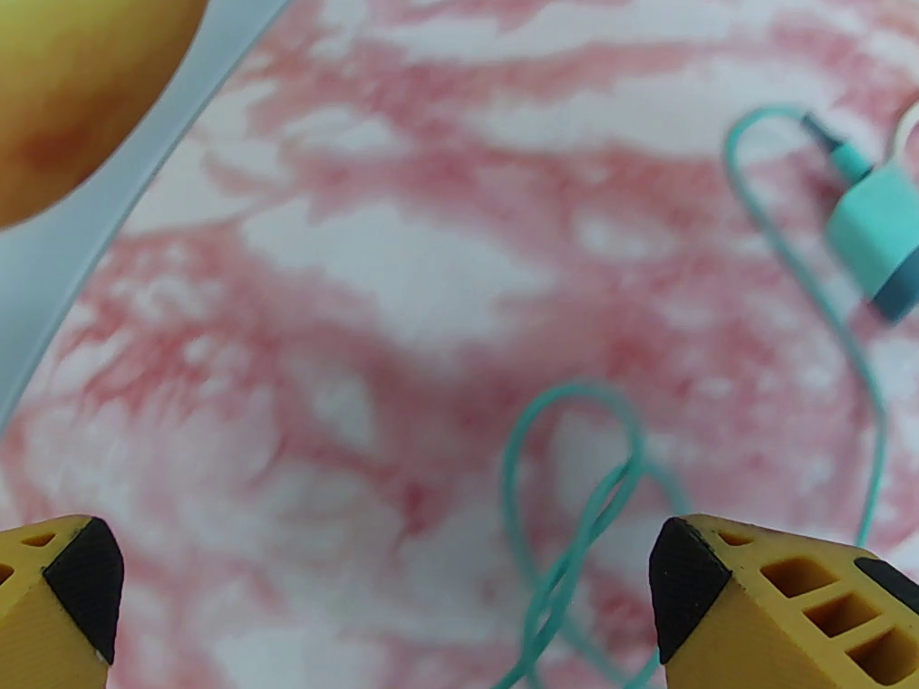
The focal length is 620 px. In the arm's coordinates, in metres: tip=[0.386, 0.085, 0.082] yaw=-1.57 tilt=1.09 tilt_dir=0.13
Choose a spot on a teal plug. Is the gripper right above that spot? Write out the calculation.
Teal plug: pixel (894, 244)
Going straight down, the gripper lands at: (416, 575)
Gap right in the picture ≈ 0.165 m
Gap up in the picture ≈ 0.066 m
Picture right, in the arm's axes = (cos(yaw), sin(yaw)) = (cos(-1.57), sin(-1.57)) = (0.001, -1.000)
Picture up, in the arm's axes = (-sin(yaw), cos(yaw)) = (1.000, 0.001)
Move = gap right · picture right + gap up · picture up = 0.165 · (0.001, -1.000) + 0.066 · (1.000, 0.001) = (0.066, -0.165) m
Goal = tip + move = (0.386, 0.085) + (0.066, -0.165) = (0.452, -0.080) m
Length of the move = √(0.066² + (-0.165)²) = 0.178 m
Lined up (within 0.02 m)? 0.178 ≥ 0.02, so no
